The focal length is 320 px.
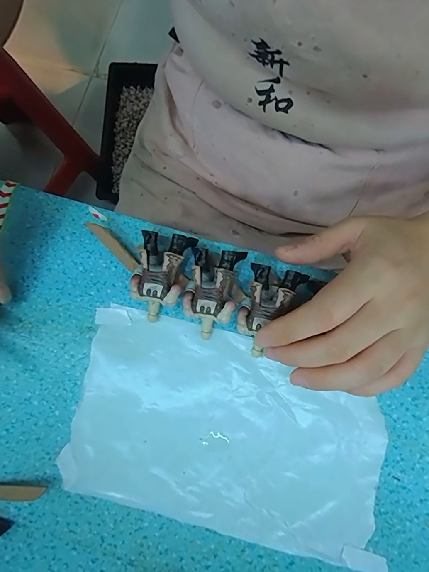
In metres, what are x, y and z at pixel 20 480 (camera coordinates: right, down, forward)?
(-0.124, 0.124, 0.206)

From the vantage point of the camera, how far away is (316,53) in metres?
0.190

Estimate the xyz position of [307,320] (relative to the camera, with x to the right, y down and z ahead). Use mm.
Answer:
(51, 19, 177)

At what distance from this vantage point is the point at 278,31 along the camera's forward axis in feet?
0.615

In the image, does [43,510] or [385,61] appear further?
[43,510]

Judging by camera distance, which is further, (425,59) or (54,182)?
(54,182)

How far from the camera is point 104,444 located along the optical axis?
0.208 m

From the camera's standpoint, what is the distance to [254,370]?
8.55 inches

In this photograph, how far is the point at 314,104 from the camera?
251 millimetres

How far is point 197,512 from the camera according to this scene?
0.660ft

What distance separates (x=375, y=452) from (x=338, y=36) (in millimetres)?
245

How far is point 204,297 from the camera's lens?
211 mm

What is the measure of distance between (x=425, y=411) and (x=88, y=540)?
0.745ft

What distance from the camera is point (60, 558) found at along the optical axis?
0.649 ft

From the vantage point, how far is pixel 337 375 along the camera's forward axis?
177mm

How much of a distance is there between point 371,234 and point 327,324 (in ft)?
0.219

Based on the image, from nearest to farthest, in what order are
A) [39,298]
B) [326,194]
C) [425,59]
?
[425,59]
[39,298]
[326,194]

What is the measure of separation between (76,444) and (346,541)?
17.8 centimetres

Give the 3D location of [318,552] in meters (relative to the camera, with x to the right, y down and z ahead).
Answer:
(0.063, 0.161, 0.196)

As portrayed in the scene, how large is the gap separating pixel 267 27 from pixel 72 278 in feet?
0.663

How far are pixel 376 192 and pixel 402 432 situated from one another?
0.723 feet

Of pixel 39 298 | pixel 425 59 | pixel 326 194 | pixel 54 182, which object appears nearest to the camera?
pixel 425 59
